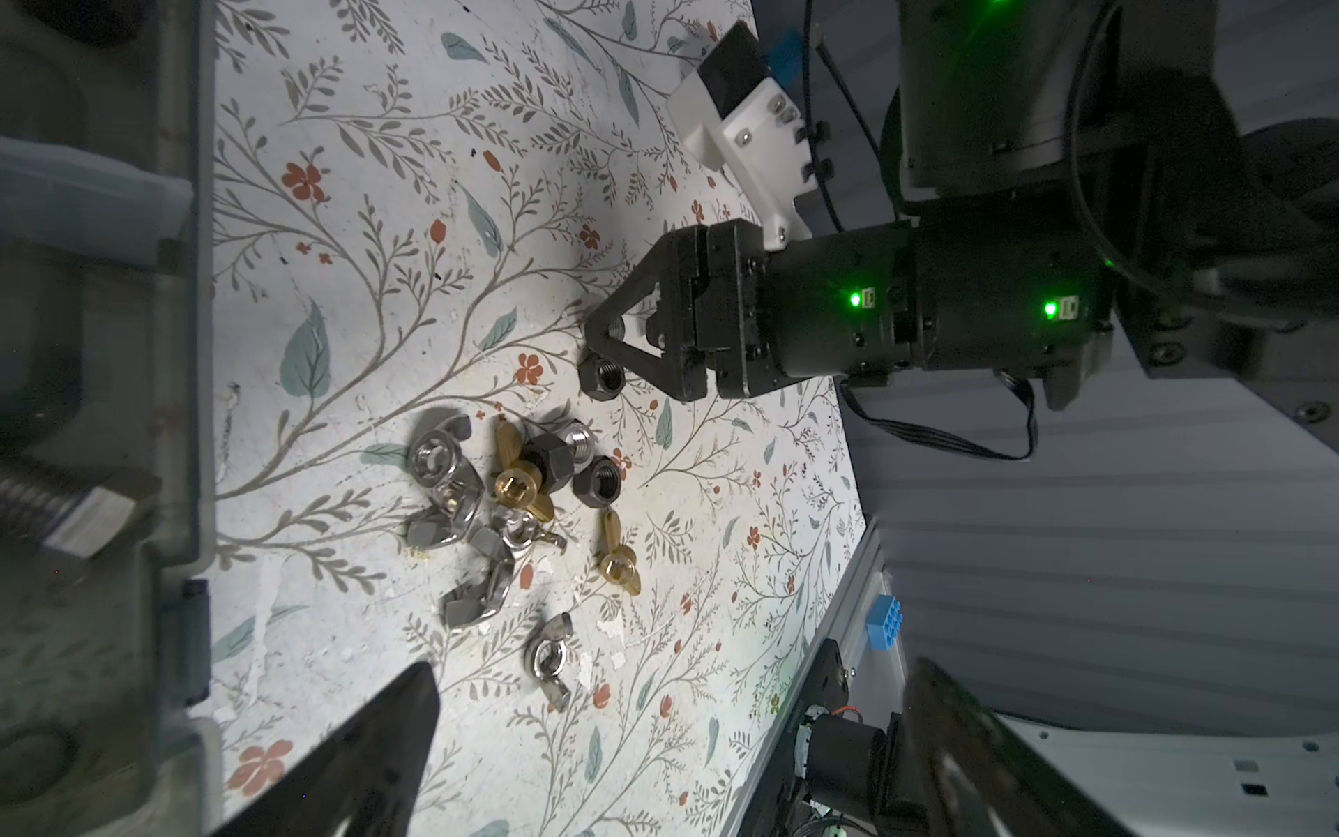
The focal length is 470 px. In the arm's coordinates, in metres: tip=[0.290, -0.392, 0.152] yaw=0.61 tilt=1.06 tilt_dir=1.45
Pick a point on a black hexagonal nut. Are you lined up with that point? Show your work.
Black hexagonal nut: pixel (546, 451)
Spot straight below the gripper: (389, 622)
Gap right in the picture ≈ 0.048 m
Gap up in the picture ≈ 0.064 m
Picture right, in the arm's axes = (cos(yaw), sin(yaw)) = (cos(0.61), sin(0.61)) = (0.820, 0.573)
Picture up, in the arm's axes = (-sin(yaw), cos(yaw)) = (-0.573, 0.820)
Move = gap right × picture right + gap up × picture up = 0.048 × (0.820, 0.573) + 0.064 × (-0.573, 0.820) = (0.003, 0.080) m
New position = tip + move = (0.290, -0.392) + (0.003, 0.080) = (0.293, -0.312) m
Distance to move = √(0.003² + 0.080²) = 0.080 m
Lined up (within 0.02 m)? 0.080 ≥ 0.02, so no
